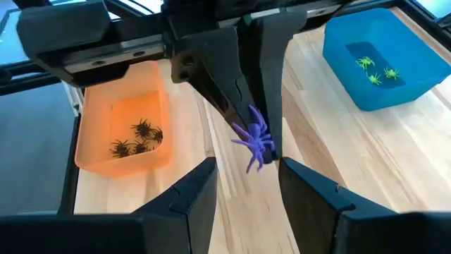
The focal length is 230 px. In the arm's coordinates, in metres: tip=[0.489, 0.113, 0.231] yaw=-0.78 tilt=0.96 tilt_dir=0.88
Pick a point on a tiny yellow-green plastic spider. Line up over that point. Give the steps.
Tiny yellow-green plastic spider: at (390, 73)
Going straight down, the gripper lands at: (259, 239)
Offset right in the image ≈ 0.266 m
Offset up in the image ≈ 0.280 m
Image right, in the arm's axes = (cos(yaw), sin(yaw)) = (cos(-0.78), sin(-0.78)) = (0.711, -0.703)
Image up, in the arm's axes = (-sin(yaw), cos(yaw)) = (0.703, 0.711)
Move = offset right * image right + offset up * image up = 0.266 * (0.711, -0.703) + 0.280 * (0.703, 0.711) = (0.386, 0.012) m
New position = tip + move = (0.489, 0.113) + (0.386, 0.012) = (0.875, 0.125) m
Length of the move = sqrt(0.386^2 + 0.012^2) = 0.386 m
Lined up to begin with (within 0.02 m)? 0.386 >= 0.02, so no
